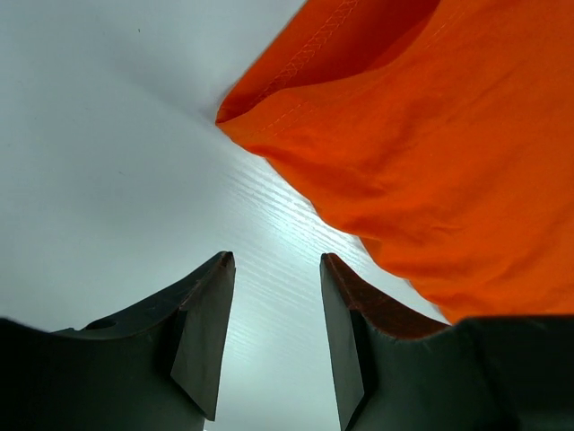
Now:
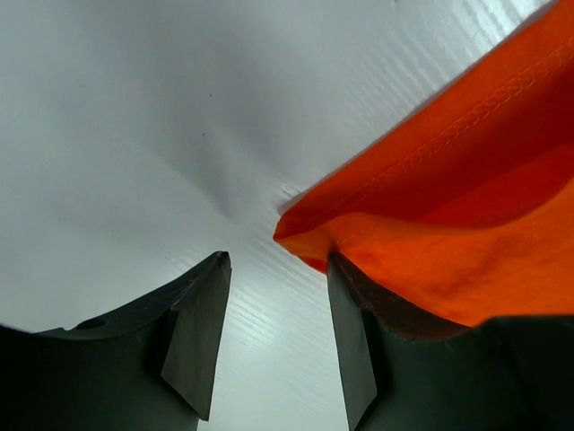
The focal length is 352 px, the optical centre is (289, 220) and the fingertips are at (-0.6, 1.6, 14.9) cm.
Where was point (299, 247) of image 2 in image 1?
[240, 133]
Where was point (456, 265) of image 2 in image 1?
[381, 137]
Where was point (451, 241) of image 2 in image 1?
[373, 114]
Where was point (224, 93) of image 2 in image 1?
out of view
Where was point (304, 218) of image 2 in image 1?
[242, 102]
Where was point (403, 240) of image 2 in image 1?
[331, 118]
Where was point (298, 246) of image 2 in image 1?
[239, 132]
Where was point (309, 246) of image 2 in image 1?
[249, 131]
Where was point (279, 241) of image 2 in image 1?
[221, 127]
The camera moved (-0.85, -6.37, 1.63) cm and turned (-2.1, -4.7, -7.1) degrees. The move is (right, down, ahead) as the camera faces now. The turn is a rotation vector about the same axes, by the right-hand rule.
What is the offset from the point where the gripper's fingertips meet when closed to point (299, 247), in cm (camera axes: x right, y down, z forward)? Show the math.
In image 1: (240, 133)
Lens distortion: small
With the camera's turn undone = (240, 133) rotated by (2.1, 4.7, 7.1) degrees = (281, 116)
Parallax in y = 116 - 247 = -131 px
Pixels from centre = 116 - 220 = -104 px
Depth = (focal length × move down - pixels from centre × move ahead) / parallax = (352 × (-6.37) - (-104) × 1.63) / (-131) = (-2242.24 - (-169.52)) / (-131) = -2072.72 / (-131) = 15.8 cm
Right of the camera = (x - centre x) × depth / focal length = (299 - 289) × 15.8 / 352 = 0.4 cm
Down from the camera = (y - centre y) × depth / focal length = (247 - 220) × 15.8 / 352 = 1.2 cm
Offset = (right, down, depth) - fingertips = (0.4, 1.2, 15.8) - (-0.6, 1.6, 14.9) = (1.0, -0.4, 0.9) cm
Is that point where the fingertips would close? maybe
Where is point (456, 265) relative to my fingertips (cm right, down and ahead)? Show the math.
In image 1: (381, 137)
Lens distortion: small
With the camera's turn undone = (381, 137) rotated by (2.1, 4.7, 7.1) degrees = (424, 135)
Parallax in y = 135 - 265 = -130 px
Pixels from centre = 135 - 220 = -85 px
Depth = (focal length × move down - pixels from centre × move ahead) / parallax = (352 × (-6.37) - (-85) × 1.63) / (-130) = (-2242.24 - (-138.55)) / (-130) = -2103.69 / (-130) = 16.2 cm
Right of the camera = (x - centre x) × depth / focal length = (456 - 289) × 16.2 / 352 = 7.7 cm
Down from the camera = (y - centre y) × depth / focal length = (265 - 220) × 16.2 / 352 = 2.1 cm
Offset = (right, down, depth) - fingertips = (7.7, 2.1, 16.2) - (-0.6, 1.6, 14.9) = (8.3, 0.5, 1.3) cm
Is that point where the fingertips would close? no
